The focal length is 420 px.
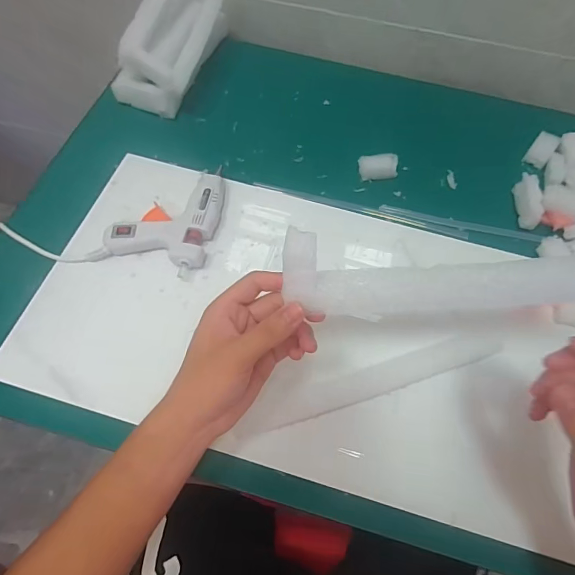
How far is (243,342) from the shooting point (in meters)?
0.29

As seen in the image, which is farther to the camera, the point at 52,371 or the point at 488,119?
the point at 488,119

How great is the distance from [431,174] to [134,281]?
38.7cm

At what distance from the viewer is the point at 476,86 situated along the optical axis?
0.62 meters

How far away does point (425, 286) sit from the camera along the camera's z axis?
45.3 centimetres

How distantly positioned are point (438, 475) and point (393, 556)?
294 mm

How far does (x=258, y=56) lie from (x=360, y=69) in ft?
0.52

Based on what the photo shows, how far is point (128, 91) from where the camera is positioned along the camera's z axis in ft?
1.89

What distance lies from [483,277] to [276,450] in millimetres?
288

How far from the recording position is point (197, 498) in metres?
0.52

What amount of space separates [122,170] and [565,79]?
0.62 meters

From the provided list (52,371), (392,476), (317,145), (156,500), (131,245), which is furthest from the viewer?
(317,145)

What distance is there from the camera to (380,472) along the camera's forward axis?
0.37 meters

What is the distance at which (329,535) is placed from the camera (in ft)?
1.85

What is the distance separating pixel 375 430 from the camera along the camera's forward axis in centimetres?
38.4

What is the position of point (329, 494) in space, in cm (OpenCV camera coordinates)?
(3.9, 18.7, 37.1)

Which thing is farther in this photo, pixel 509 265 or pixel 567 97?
pixel 567 97

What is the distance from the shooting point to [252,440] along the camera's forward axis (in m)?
0.39

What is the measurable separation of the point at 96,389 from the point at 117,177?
263 millimetres

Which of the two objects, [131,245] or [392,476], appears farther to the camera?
[131,245]

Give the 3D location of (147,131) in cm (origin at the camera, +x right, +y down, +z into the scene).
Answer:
(-18.4, -20.7, 57.0)

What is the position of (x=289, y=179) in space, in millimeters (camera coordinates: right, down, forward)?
(4, -138, 538)

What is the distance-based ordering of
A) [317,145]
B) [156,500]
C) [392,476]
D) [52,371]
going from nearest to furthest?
[156,500] < [392,476] < [52,371] < [317,145]
